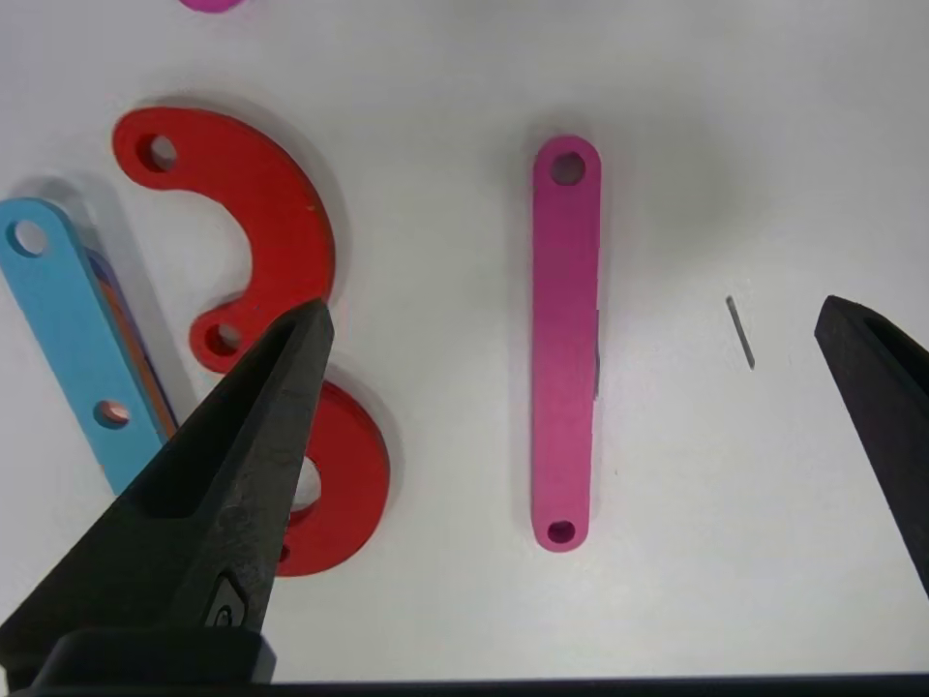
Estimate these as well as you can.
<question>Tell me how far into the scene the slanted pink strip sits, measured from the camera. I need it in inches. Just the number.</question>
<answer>7</answer>
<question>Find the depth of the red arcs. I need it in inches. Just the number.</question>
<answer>6</answer>
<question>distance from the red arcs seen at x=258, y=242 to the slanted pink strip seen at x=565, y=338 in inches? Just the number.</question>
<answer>3</answer>
